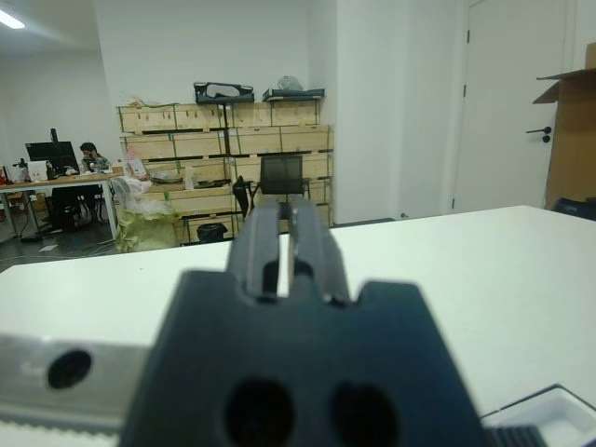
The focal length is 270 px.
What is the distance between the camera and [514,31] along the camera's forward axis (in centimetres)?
204.0

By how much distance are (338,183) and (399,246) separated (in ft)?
7.642

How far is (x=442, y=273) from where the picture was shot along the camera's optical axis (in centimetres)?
46.3

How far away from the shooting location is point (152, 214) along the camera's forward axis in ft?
7.386

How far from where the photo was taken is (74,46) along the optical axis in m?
3.082

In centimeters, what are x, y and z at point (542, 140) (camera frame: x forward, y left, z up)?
(195.5, -189.5, 61.4)

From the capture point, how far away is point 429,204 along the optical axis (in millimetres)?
2987

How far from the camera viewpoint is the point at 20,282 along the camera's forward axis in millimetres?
518

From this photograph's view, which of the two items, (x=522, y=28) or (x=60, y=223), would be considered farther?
(x=60, y=223)

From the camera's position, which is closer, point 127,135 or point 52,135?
point 127,135

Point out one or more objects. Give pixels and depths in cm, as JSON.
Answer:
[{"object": "person", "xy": [88, 158], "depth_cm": 316.1}]

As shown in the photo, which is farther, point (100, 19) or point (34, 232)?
point (34, 232)

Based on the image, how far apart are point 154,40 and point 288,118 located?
1.580m

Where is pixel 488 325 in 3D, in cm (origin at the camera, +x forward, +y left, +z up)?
(32.7, -24.8, -12.1)

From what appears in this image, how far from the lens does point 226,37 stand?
9.437 ft

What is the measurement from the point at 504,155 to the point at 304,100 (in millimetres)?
1847

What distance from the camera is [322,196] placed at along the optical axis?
2.994 metres

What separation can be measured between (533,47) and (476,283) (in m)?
2.550
